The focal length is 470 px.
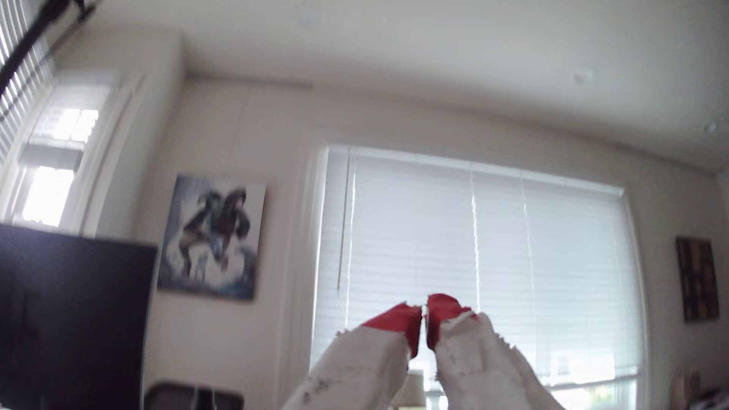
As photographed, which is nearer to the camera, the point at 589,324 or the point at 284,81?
the point at 589,324

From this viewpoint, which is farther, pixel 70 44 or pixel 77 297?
pixel 70 44

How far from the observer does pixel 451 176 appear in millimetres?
1478

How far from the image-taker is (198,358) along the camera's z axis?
104.4 centimetres

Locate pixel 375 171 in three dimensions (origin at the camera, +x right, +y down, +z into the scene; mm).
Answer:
(-23, -130, 1423)

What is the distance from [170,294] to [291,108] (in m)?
0.701

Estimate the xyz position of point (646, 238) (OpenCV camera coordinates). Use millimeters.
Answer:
(1017, 95, 1542)

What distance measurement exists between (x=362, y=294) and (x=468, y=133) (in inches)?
26.53

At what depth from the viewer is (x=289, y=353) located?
1.105 meters

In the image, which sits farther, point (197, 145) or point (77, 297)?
point (197, 145)

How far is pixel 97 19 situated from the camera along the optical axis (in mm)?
1153

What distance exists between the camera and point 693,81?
130.6 centimetres

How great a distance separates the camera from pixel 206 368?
3.406 feet

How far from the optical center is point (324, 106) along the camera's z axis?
1.474 metres

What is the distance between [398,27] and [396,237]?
2.022 ft

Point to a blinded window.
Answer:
[473, 256]

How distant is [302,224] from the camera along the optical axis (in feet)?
4.155

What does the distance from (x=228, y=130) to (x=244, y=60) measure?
0.243 metres

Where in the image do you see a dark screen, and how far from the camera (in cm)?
(70, 315), 49.4 cm
